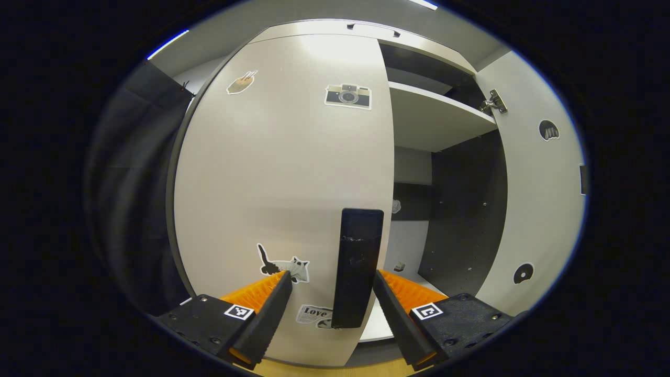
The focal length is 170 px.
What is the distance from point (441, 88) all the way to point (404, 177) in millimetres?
336

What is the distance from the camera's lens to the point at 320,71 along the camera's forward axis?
172 mm

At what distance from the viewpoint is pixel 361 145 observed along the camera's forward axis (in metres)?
0.168

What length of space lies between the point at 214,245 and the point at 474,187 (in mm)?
475

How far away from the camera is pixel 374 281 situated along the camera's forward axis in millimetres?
140

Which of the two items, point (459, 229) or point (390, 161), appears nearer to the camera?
point (390, 161)

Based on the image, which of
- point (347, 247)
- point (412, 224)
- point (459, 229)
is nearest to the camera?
point (347, 247)

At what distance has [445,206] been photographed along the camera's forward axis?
37.5 cm

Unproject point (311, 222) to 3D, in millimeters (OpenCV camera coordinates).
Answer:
(-21, 36, 159)

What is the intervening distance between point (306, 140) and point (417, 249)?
486 mm

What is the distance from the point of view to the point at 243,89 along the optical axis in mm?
165

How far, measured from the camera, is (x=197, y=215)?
0.153 metres

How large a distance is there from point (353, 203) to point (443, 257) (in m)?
0.377

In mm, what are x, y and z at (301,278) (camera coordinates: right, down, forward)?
(-33, 106, 154)

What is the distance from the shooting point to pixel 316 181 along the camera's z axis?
0.534ft

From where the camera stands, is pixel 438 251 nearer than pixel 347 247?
No

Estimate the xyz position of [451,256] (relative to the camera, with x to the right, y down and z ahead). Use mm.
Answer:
(296, 189, 311)

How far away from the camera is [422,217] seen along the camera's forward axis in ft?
1.481

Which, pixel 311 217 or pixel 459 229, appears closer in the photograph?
pixel 311 217

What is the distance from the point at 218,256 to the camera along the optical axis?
0.491ft

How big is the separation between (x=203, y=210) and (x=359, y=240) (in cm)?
17.9

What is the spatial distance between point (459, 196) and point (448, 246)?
14.8 cm

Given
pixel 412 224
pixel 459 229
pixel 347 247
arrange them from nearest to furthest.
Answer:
pixel 347 247 < pixel 459 229 < pixel 412 224
